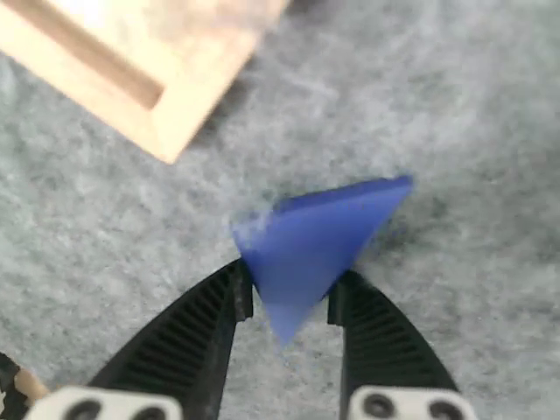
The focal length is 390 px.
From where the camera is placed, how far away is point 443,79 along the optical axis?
0.278 feet

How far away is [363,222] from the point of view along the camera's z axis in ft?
0.344

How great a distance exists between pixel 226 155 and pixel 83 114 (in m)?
0.037

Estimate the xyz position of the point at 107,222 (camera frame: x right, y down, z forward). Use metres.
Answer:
(-0.053, 0.004, 0.117)

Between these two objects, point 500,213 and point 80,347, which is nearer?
point 500,213

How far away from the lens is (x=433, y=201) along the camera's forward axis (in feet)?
0.328

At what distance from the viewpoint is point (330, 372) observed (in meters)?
0.139

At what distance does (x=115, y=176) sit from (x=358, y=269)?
0.072m

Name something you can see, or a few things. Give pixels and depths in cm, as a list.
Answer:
- wooden tray (179, 108): 8.8 cm
- blue triangle (315, 237): 11.0 cm

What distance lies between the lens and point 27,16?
83 millimetres

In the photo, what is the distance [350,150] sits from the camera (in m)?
0.096

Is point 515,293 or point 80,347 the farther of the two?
point 80,347

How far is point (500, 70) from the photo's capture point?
82 mm

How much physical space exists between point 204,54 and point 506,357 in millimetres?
124

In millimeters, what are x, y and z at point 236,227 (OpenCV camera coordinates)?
(-15, 5, 113)

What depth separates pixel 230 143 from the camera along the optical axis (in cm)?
9.9

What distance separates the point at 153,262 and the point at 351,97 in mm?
78
